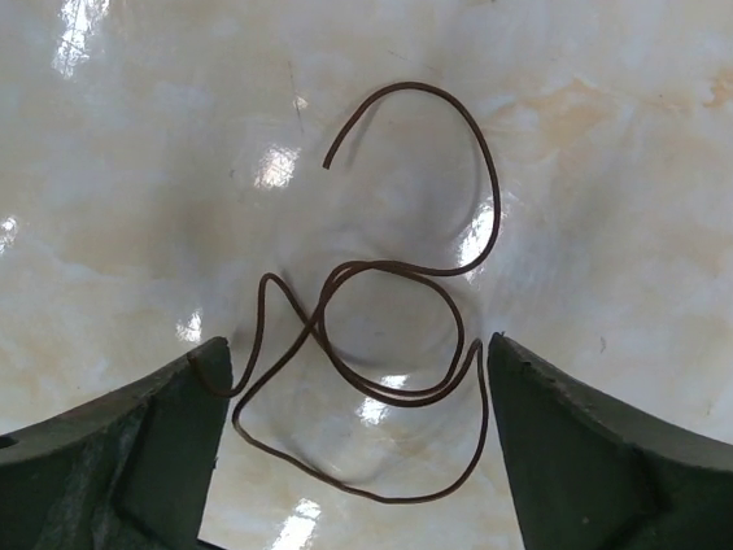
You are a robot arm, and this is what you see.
**Can you see whether the surface at (x=203, y=314) or the surface at (x=0, y=533) is farther from the camera?**
The surface at (x=203, y=314).

**Estimate the distance between the camera and the surface at (x=239, y=113). No need to be exact.**
14 cm.

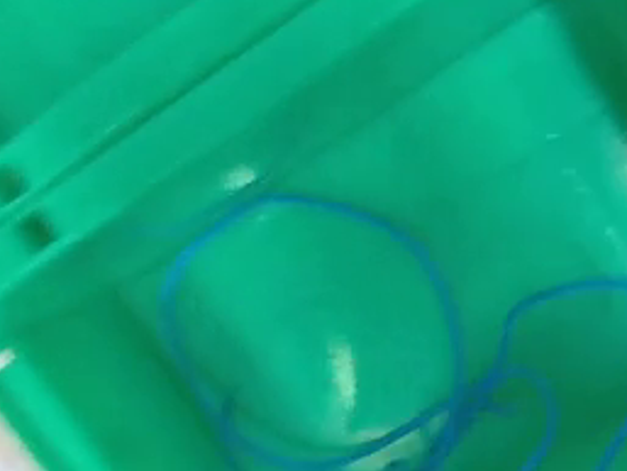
**Estimate the distance between the camera and the surface at (x=164, y=269). No need to be exact.**
25 cm.

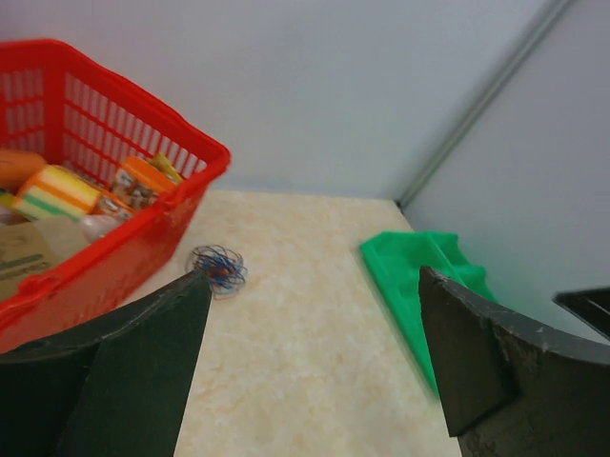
**Estimate the distance between the camera and the surface at (x=232, y=365). No need to be exact.**
56 cm.

